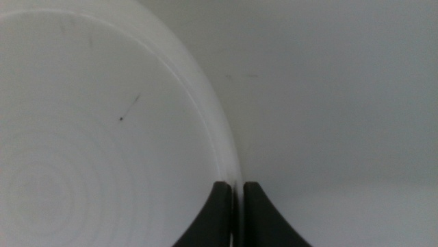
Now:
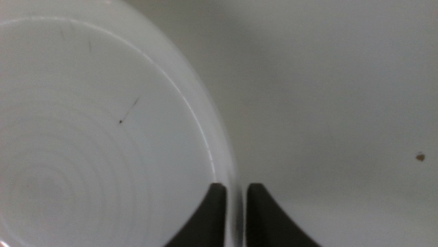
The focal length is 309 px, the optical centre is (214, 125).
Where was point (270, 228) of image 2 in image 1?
on the gripper
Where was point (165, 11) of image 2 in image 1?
out of view
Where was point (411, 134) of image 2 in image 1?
out of view
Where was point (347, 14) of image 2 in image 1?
out of view
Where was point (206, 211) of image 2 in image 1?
on the gripper
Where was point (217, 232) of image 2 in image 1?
on the gripper
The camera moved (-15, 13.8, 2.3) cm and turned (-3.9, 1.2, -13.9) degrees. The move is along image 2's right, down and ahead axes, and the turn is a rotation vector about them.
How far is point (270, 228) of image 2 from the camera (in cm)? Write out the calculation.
Match in image 1: it moves with the camera, so can't triangulate
Estimated depth: about 8.4 cm
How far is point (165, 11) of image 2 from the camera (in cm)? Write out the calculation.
Match in image 1: out of view, so can't triangulate
Estimated depth: about 12.9 cm
